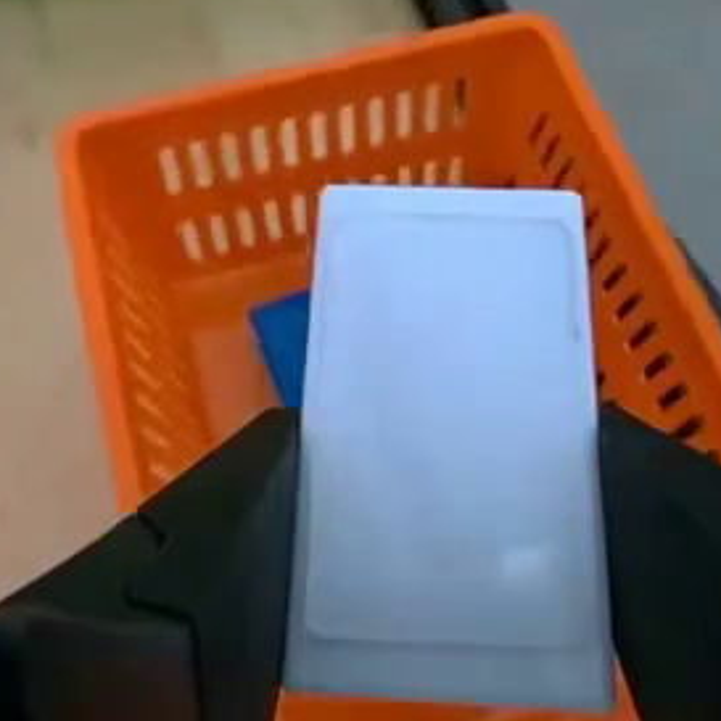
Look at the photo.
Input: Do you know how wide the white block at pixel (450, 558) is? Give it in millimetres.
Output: 32 mm
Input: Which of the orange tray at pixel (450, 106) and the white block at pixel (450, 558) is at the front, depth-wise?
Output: the white block
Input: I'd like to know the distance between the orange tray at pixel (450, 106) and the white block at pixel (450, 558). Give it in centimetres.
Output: 12.8 cm
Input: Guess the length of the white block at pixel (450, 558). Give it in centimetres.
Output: 5.7 cm
